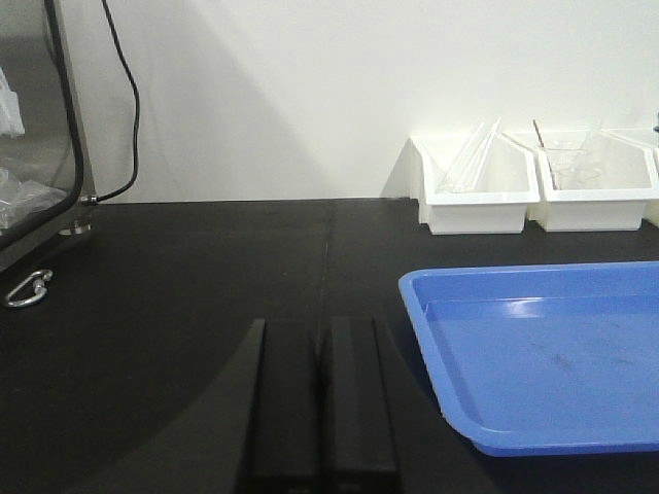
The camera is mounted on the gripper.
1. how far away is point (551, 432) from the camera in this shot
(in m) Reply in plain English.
The estimated depth of point (551, 432) from the camera is 0.318 meters.
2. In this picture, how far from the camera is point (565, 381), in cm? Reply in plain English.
Measured from the camera, point (565, 381) is 41.1 centimeters away.
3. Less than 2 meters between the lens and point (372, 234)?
yep
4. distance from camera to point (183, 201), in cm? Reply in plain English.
Relative to the camera, point (183, 201) sits at a depth of 95.4 centimeters.
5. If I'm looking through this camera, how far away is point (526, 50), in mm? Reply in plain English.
Measured from the camera, point (526, 50) is 845 millimeters away.
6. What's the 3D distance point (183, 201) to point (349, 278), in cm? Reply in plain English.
The direct distance between point (183, 201) and point (349, 278) works out to 46.2 centimeters.
